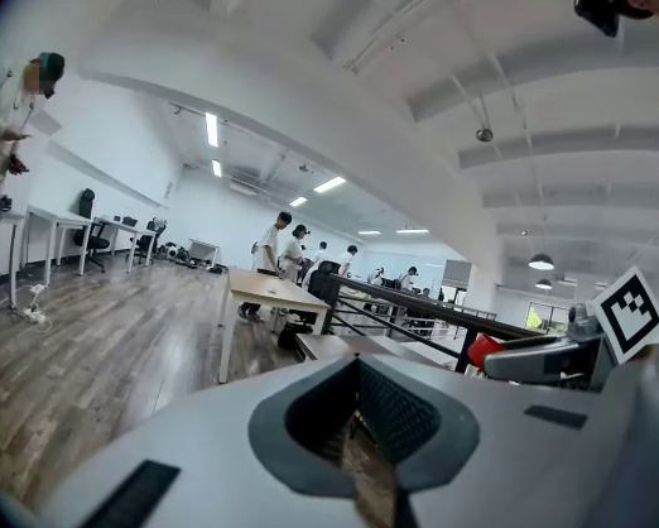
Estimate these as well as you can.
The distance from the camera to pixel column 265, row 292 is 1.438 m.
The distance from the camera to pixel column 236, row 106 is 1.330 m.
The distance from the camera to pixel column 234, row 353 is 1.705 m.
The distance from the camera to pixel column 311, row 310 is 1.532 m.
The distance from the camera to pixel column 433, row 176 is 2.659 m.
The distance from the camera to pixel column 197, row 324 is 2.001 m.
